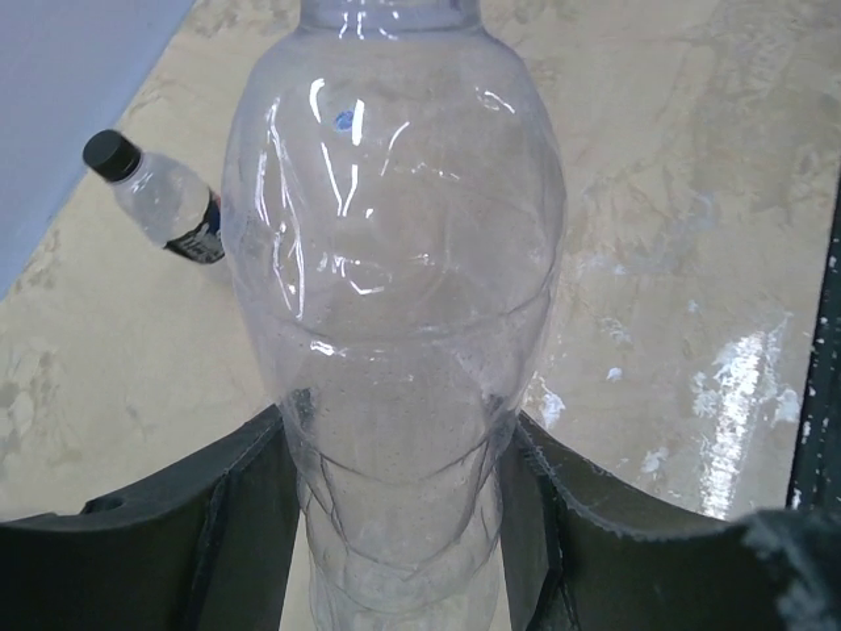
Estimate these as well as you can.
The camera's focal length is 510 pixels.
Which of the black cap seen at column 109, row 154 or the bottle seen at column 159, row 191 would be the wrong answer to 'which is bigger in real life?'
the black cap
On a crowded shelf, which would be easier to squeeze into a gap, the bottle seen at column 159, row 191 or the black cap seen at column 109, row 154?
the black cap
